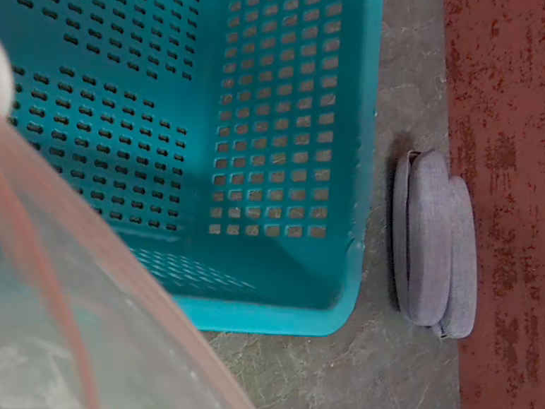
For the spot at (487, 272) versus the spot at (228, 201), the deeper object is the spot at (487, 272).
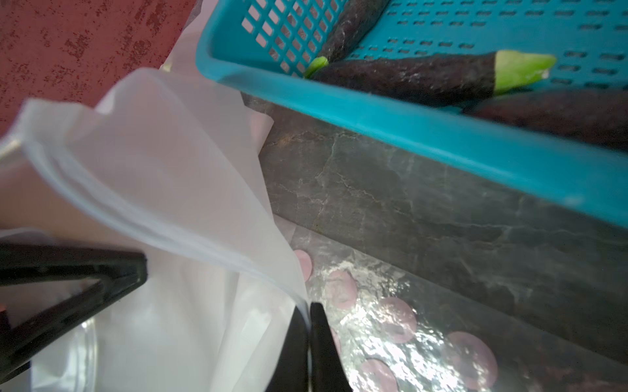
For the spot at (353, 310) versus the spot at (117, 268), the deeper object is the spot at (353, 310).
